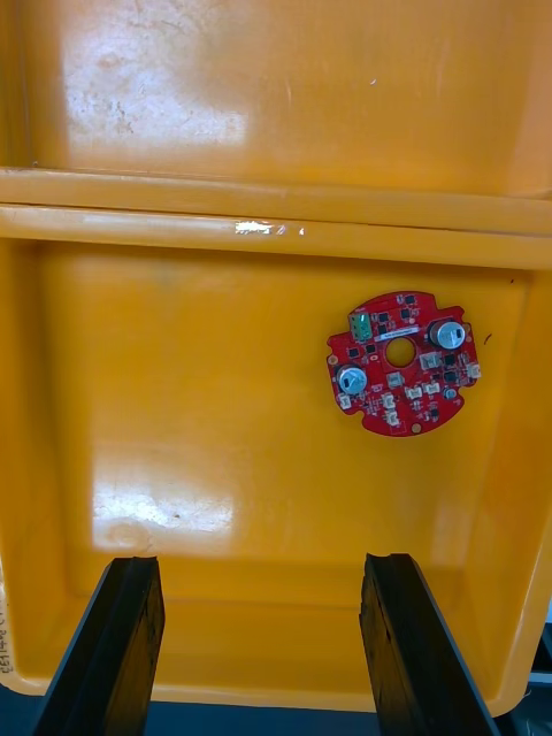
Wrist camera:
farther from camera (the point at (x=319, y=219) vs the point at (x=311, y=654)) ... the point at (x=311, y=654)
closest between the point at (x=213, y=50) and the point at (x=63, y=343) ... the point at (x=213, y=50)
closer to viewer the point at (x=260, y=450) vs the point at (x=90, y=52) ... the point at (x=90, y=52)
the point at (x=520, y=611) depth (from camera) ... 10.6 inches
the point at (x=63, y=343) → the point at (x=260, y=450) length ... 5.8 inches
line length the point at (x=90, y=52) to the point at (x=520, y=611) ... 15.9 inches
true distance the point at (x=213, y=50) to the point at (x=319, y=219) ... 4.7 inches
